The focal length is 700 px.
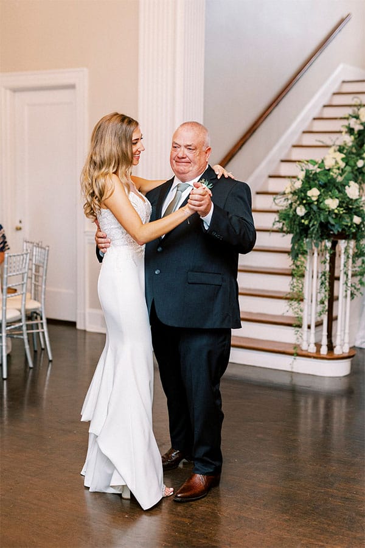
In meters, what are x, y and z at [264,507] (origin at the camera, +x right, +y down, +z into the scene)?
(0.39, 1.10, 3.32)

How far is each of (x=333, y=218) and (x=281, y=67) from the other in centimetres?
363

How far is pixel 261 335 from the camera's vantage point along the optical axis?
627cm

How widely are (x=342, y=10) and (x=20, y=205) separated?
5.42 m

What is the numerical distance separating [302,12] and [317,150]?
6.04ft

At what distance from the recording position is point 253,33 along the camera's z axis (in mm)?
7934

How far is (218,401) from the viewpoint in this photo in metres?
3.50

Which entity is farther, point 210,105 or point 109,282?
point 210,105

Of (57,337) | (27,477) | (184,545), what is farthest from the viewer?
(57,337)

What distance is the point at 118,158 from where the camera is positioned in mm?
3244

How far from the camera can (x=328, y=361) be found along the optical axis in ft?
18.9

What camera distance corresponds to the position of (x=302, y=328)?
5.99 metres

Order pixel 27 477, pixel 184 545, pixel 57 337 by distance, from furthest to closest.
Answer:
pixel 57 337, pixel 27 477, pixel 184 545

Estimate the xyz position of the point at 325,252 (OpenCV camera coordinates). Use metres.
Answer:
(1.19, -0.18, 5.83)

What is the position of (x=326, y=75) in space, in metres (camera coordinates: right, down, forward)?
(1.99, -2.74, 9.71)

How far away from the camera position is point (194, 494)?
11.0 feet

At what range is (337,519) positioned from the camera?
322 centimetres

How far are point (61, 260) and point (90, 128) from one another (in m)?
1.55

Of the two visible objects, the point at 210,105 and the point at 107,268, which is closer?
the point at 107,268

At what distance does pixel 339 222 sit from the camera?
5594 mm

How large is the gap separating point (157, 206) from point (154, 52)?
3364 millimetres

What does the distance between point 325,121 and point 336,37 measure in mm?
1526

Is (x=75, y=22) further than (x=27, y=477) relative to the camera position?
Yes
